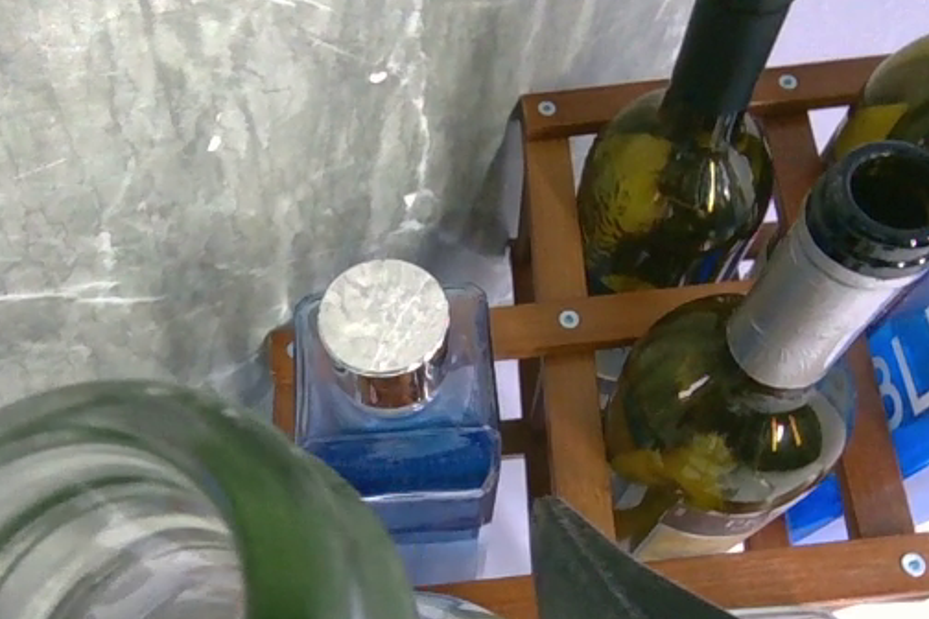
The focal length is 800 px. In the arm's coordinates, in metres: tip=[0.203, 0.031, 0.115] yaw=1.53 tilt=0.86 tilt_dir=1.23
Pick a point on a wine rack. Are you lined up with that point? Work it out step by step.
Wine rack: pixel (557, 325)
Spot straight below the gripper: (29, 193)
Gap right in the image ≈ 0.125 m
Gap up in the image ≈ -0.116 m
Image right, in the arm's axes = (cos(yaw), sin(yaw)) = (cos(1.53), sin(1.53)) = (0.041, 0.999)
Image up, in the arm's axes = (-sin(yaw), cos(yaw)) = (-0.999, 0.041)
Move = gap right × image right + gap up × image up = 0.125 × (0.041, 0.999) + (-0.116) × (-0.999, 0.041) = (0.121, 0.120) m
Goal = tip + move = (0.203, 0.031) + (0.121, 0.120) = (0.324, 0.151) m
Length of the move = √(0.121² + 0.120²) = 0.170 m
Lined up (within 0.02 m)? 0.170 ≥ 0.02, so no
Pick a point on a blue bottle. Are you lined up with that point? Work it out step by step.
Blue bottle: pixel (395, 369)
Spot straight below the gripper: (29, 193)
Gap right in the image ≈ 0.035 m
Gap up in the image ≈ -0.032 m
Image right, in the arm's axes = (cos(yaw), sin(yaw)) = (cos(1.53), sin(1.53)) = (0.041, 0.999)
Image up, in the arm's axes = (-sin(yaw), cos(yaw)) = (-0.999, 0.041)
Move = gap right × image right + gap up × image up = 0.035 × (0.041, 0.999) + (-0.032) × (-0.999, 0.041) = (0.033, 0.034) m
Goal = tip + move = (0.203, 0.031) + (0.033, 0.034) = (0.236, 0.065) m
Length of the move = √(0.033² + 0.034²) = 0.047 m
Lined up (within 0.02 m)? 0.047 ≥ 0.02, so no
